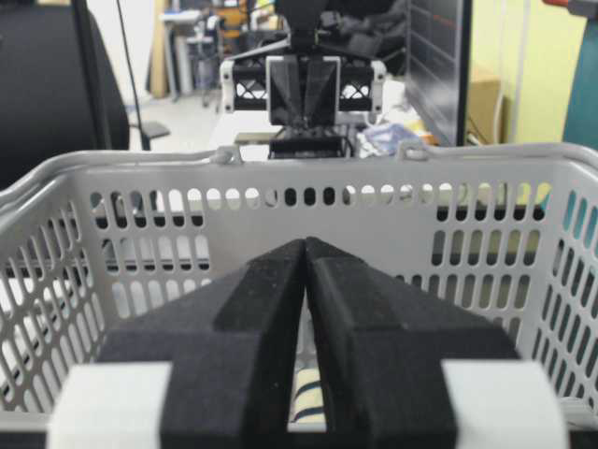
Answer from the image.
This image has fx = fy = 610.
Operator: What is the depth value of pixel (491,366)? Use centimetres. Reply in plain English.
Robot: The camera is separated from pixel (491,366) by 8.0 cm.
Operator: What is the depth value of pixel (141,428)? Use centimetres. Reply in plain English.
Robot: The camera is separated from pixel (141,428) by 7.9 cm.
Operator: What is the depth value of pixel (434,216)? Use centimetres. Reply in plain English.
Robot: The camera is separated from pixel (434,216) by 50.7 cm.
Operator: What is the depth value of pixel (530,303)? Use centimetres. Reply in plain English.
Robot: The camera is separated from pixel (530,303) by 52.6 cm.
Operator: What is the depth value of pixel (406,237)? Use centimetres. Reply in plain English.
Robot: The camera is separated from pixel (406,237) by 51.6 cm.
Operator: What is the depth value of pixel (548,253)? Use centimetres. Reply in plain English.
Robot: The camera is separated from pixel (548,253) by 50.4 cm.
